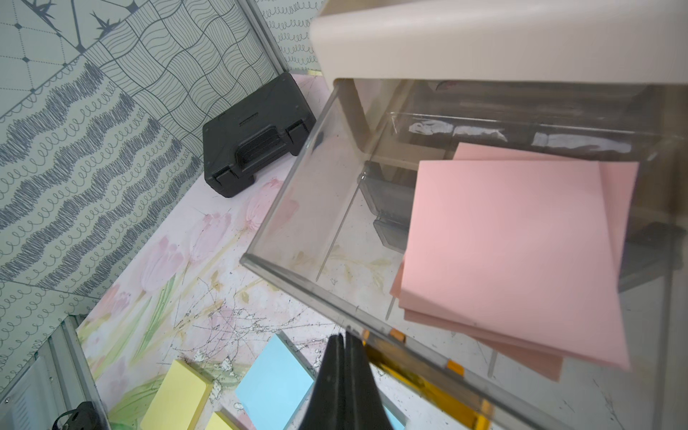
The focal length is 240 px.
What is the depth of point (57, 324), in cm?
47.7
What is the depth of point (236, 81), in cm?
62.2
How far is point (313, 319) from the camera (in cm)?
31.6
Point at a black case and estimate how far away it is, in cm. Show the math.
Pixel: (263, 129)
Opposite edges: (204, 169), (306, 103)
Apparent size = √((306 − 204)² + (169 − 103)²) = 121 px
Real size ≈ 22.5 cm
Depth = focal length × real size / apparent size = 240 × 22.5 / 121 = 44.6 cm
